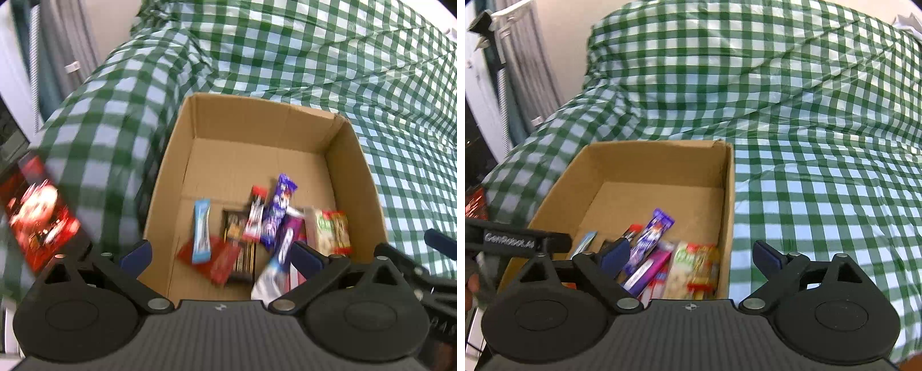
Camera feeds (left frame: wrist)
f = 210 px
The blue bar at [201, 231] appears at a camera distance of 11.0 in.
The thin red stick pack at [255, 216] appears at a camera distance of 11.9 in.
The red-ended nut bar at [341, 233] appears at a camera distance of 10.7 in.
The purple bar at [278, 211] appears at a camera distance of 11.9 in.
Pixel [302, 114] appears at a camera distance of 12.6 in.
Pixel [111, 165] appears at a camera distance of 8.8 in.
